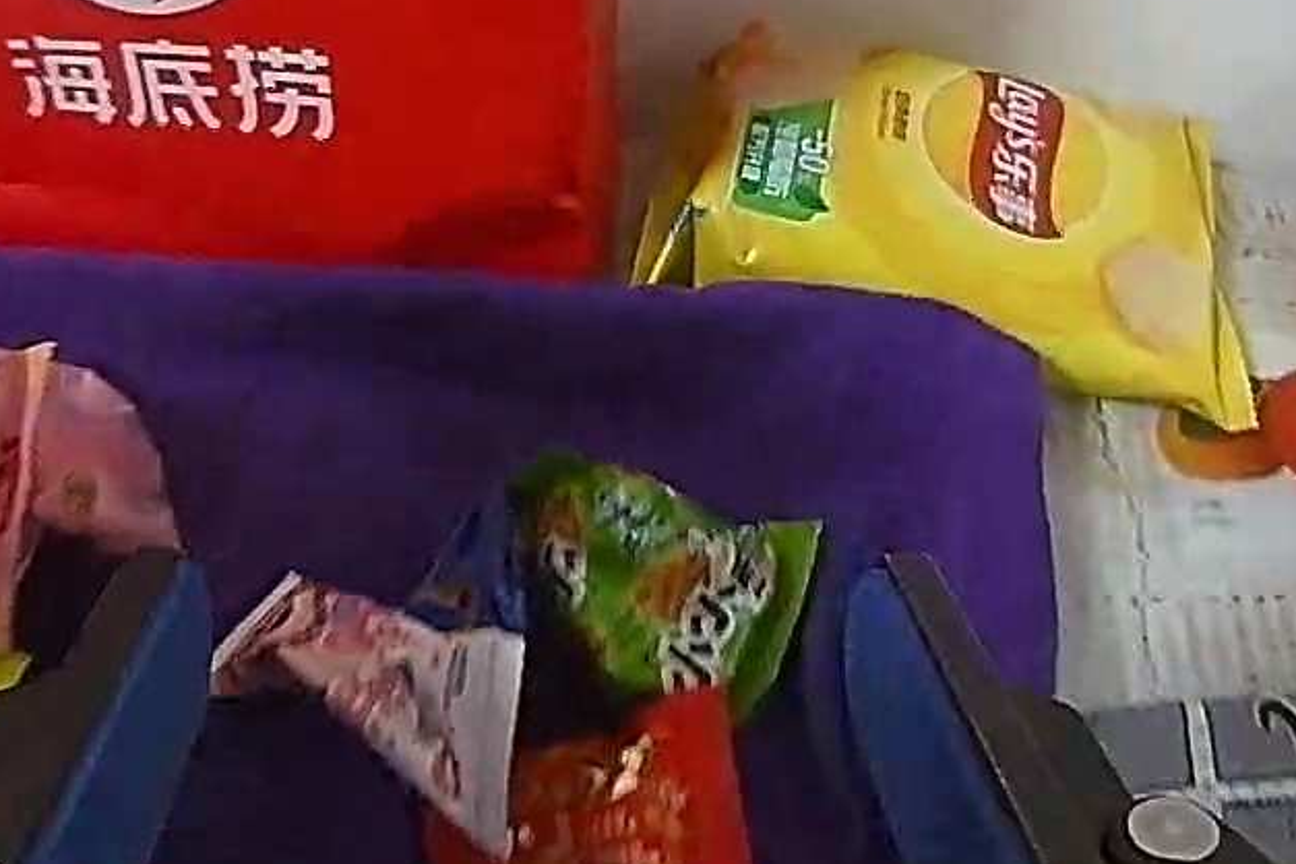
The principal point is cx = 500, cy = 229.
Query: x, y, z in cm of the green packet relative to the camera (x forward, y right, z up)?
Result: (27.4, 3.4, -7.9)
